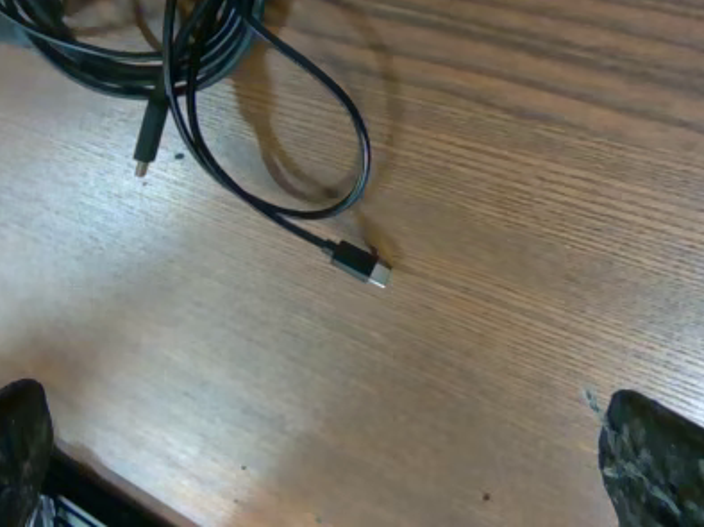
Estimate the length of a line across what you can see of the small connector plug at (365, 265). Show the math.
Actual span ≈ 2.5 cm
Edges: (331, 248), (388, 277)
Span in pixels = sqrt((388 - 331)^2 + (277 - 248)^2) = 64 px
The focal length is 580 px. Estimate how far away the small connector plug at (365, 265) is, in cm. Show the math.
Depth = focal length * actual span / span in pixels = 580 * 2.5 / 64 = 22.7 cm
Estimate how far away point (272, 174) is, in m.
0.235
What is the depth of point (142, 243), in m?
0.289
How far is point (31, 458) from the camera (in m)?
0.089
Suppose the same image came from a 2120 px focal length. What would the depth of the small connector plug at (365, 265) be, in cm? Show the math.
Depth = focal length * actual span / span in pixels = 2120 * 2.5 / 64 = 82.8 cm
